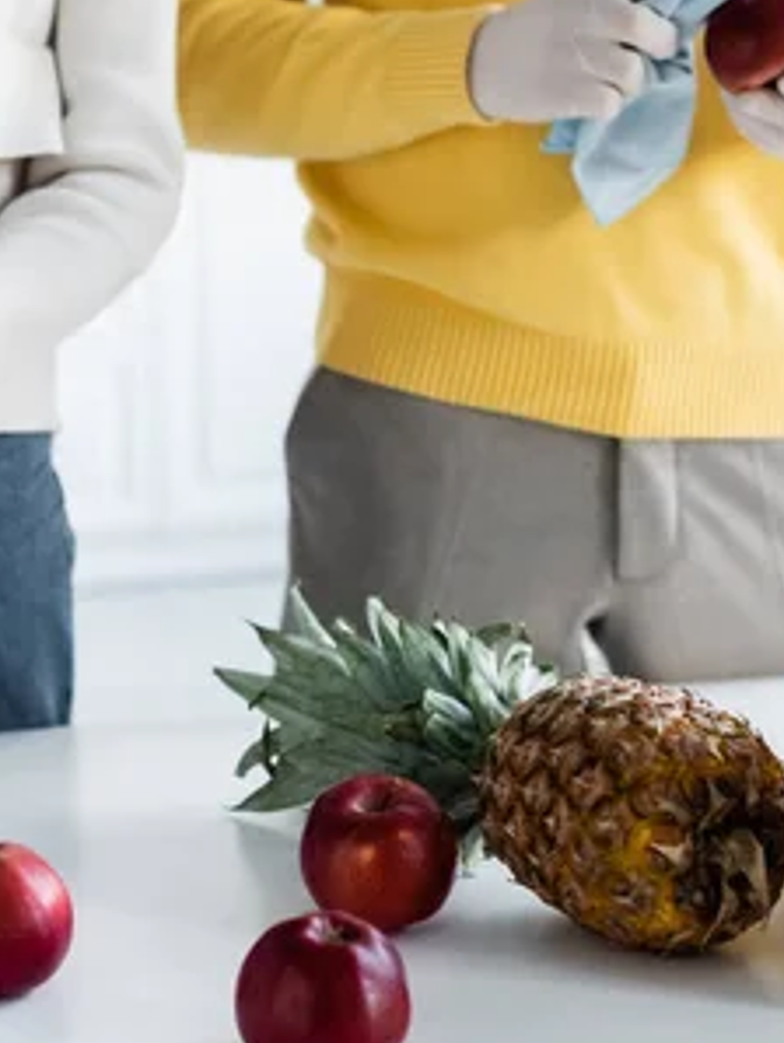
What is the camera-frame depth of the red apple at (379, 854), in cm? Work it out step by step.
Edges: (384, 774), (384, 933)
Actual span across the view ~ 7.0 cm
Span in pixels = 933 - 774 = 159 px
Focal length ~ 2540 px
Distance = focal length * actual span / span in pixels = 2540 * 7.0 / 159 = 111.8 cm
